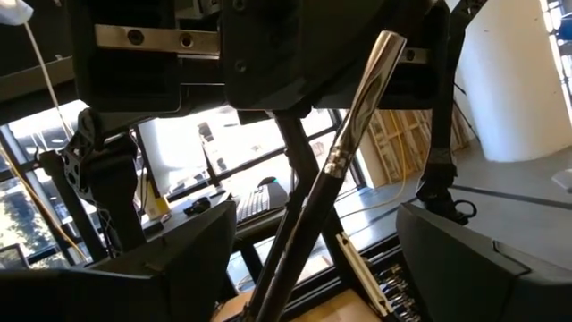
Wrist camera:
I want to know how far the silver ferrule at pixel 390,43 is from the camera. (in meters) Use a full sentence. The estimated depth of the silver ferrule at pixel 390,43 from the camera is 0.076 meters.
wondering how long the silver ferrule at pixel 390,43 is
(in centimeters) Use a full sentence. A ruler laid along the silver ferrule at pixel 390,43 would read about 4.1 centimeters.
